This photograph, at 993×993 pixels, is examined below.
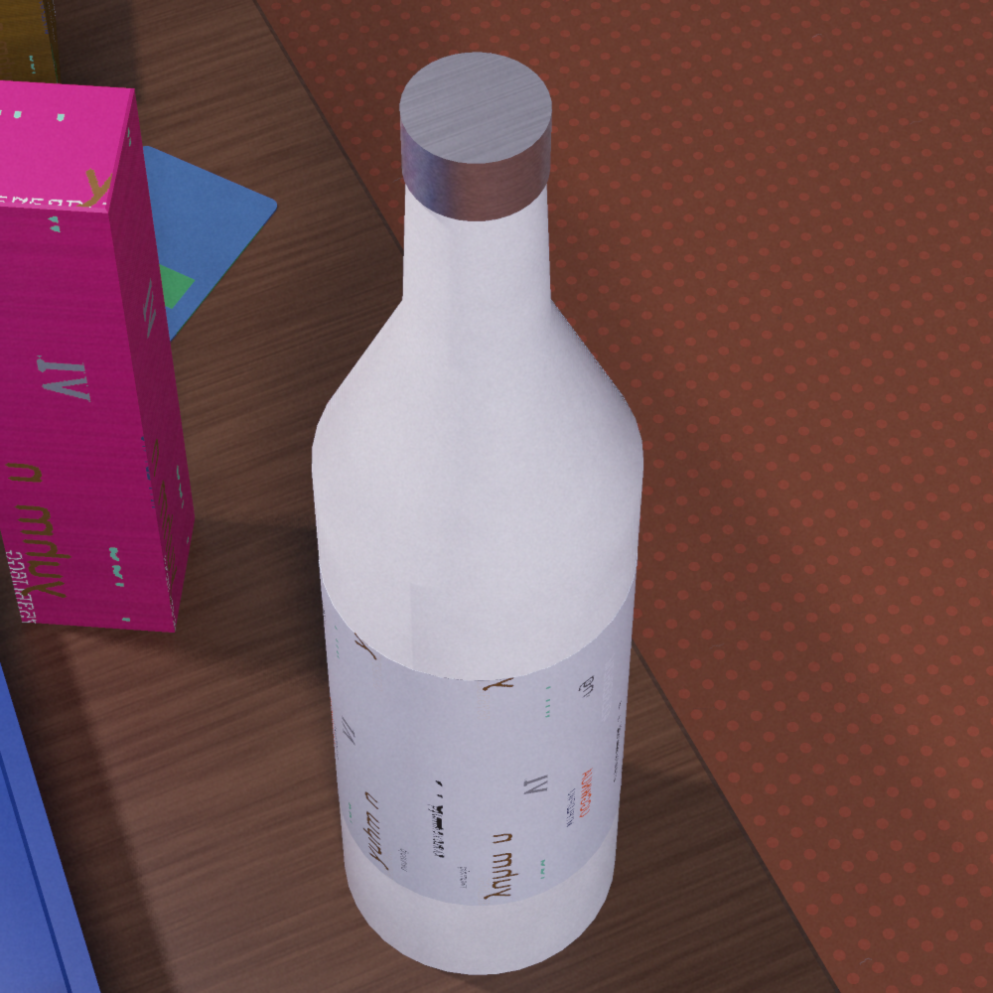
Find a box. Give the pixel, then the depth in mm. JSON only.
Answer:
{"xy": [86, 368], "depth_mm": 761}

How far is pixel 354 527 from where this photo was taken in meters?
0.650

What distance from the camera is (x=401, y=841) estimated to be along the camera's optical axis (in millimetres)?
747

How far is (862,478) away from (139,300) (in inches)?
43.46

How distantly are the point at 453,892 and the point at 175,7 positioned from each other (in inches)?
15.20

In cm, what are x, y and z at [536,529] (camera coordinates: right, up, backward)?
(0.9, -0.7, -64.0)

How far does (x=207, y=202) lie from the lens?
3.148 ft

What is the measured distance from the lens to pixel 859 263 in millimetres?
1920

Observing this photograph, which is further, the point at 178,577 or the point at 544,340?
the point at 178,577

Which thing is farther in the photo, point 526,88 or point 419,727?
point 419,727

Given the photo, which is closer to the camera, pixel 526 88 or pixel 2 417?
pixel 526 88

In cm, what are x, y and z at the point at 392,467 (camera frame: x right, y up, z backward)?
(-2.3, 0.6, -63.6)

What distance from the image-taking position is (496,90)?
577 millimetres

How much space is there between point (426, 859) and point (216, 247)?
27.4cm

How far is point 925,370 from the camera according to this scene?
1867mm

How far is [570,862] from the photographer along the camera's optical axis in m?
0.762

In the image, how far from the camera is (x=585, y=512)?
646mm

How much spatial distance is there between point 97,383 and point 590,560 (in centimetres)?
17.5
